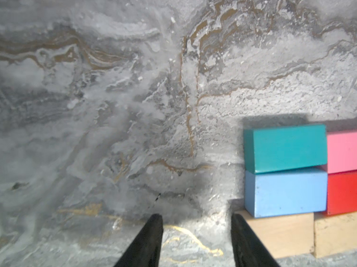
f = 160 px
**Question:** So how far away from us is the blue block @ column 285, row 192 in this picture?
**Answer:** ~11.5 centimetres

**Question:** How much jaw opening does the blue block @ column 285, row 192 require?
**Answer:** ~3.1 centimetres

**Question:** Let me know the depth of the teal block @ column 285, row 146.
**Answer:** ~11.4 centimetres

